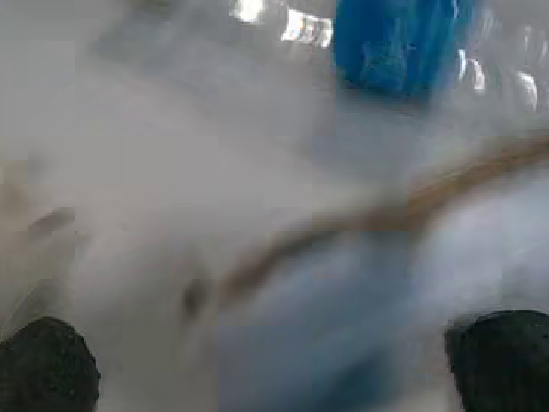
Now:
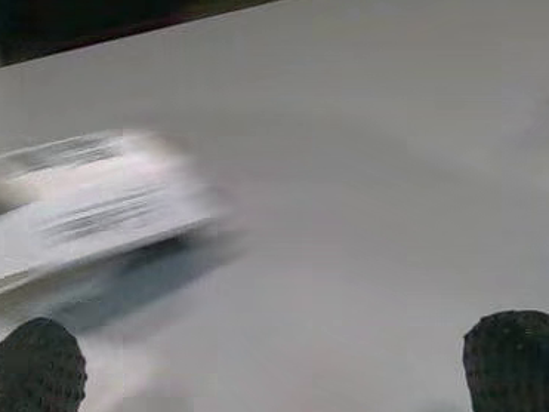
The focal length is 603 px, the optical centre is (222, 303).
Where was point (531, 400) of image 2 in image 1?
on the gripper
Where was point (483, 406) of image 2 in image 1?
on the gripper
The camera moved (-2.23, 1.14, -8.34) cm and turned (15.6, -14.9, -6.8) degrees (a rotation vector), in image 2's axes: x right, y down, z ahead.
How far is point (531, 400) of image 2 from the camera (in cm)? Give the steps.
Same point in image 1: it moves with the camera, so can't triangulate
Depth ~ 8.1 cm
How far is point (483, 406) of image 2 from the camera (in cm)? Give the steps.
Same point in image 1: it moves with the camera, so can't triangulate
Depth ~ 9.6 cm
